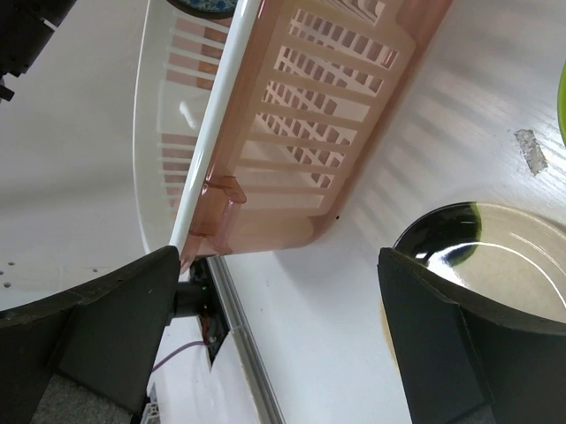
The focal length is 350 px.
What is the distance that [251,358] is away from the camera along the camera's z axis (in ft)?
1.61

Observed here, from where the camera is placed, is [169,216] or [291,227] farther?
[169,216]

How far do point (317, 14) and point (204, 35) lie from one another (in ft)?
1.05

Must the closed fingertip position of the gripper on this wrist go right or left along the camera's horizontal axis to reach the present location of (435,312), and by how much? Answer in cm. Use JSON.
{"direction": "right", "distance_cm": 4.4}

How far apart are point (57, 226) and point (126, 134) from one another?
265mm

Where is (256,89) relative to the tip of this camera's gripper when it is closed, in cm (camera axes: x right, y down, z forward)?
(-1.4, -9.1, 5.7)

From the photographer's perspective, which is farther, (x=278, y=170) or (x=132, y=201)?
(x=132, y=201)

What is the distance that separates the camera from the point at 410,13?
0.24 metres

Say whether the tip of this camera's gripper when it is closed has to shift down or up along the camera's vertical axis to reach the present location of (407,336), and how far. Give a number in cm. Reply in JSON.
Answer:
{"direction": "down", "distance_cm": 2.2}

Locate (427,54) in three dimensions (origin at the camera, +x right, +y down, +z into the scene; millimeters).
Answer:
(110, -124, 276)

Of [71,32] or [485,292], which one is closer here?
[485,292]

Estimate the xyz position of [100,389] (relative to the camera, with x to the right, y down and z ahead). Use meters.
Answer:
(-0.049, 0.047, 0.089)

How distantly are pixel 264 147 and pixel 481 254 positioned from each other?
0.16 meters

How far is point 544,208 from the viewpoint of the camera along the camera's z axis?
0.20 meters

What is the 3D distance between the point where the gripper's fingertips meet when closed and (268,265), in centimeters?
32.7

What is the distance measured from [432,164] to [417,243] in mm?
63

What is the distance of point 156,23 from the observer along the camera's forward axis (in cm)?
43.2

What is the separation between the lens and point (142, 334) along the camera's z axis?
0.11 meters

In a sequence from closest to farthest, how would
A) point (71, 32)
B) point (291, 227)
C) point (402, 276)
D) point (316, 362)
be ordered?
point (402, 276) → point (291, 227) → point (316, 362) → point (71, 32)

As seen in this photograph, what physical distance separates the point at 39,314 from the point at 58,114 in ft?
2.19

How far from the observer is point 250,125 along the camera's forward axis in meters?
0.22

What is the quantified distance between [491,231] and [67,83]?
0.66 meters

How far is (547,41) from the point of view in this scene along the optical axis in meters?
0.21

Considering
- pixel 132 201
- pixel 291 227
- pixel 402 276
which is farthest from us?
pixel 132 201

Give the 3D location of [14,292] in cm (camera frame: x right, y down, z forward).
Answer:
(-34.5, 10.4, 42.8)

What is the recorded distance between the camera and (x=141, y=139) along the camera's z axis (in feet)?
1.47

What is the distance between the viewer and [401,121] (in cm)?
29.6
